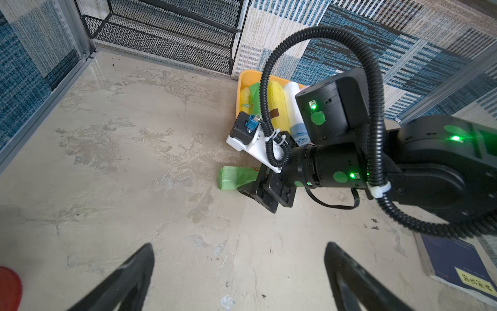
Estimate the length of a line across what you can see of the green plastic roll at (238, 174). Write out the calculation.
Physical size ≈ 3.8 cm
Endpoints: (238, 167), (238, 186)
Size in the image = 186 - 167 = 19 px
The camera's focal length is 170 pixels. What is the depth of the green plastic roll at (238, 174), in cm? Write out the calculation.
Depth = focal length · physical size / size in the image = 170 · 3.8 / 19 = 34.0 cm
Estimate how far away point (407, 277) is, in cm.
37.0
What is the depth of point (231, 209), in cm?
34.0
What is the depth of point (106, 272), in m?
0.246
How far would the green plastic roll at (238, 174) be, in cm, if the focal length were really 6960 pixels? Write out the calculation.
Depth = focal length · physical size / size in the image = 6960 · 3.8 / 19 = 1392.0 cm
